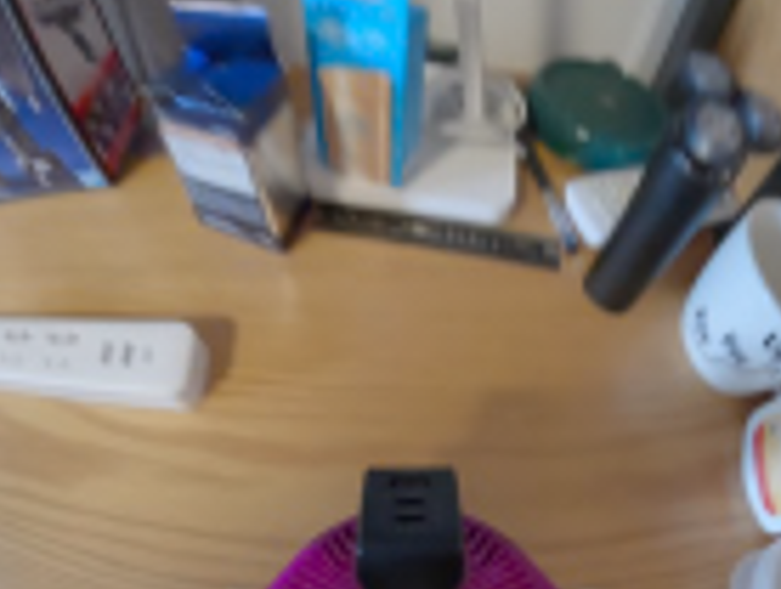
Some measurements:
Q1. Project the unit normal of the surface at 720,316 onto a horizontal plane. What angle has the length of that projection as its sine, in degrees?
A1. 87 deg

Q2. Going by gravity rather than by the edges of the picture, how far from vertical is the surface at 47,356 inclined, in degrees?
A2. 89 deg

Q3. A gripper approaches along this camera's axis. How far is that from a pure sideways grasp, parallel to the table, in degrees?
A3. 61 deg

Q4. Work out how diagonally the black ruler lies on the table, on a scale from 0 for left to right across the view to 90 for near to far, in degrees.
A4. 9 deg

